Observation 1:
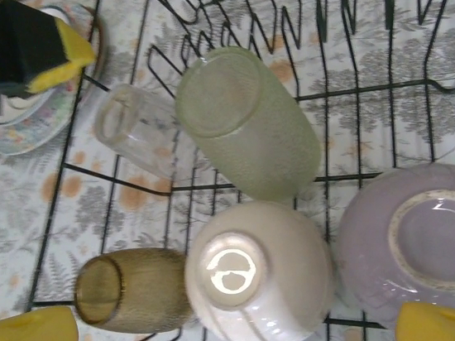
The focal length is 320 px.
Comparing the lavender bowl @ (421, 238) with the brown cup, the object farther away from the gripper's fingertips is the brown cup.
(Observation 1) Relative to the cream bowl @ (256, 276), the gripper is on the left.
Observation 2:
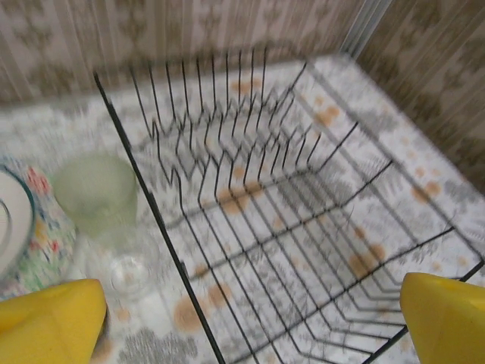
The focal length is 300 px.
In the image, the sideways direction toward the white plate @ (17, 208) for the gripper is left.
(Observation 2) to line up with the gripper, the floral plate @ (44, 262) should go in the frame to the right.
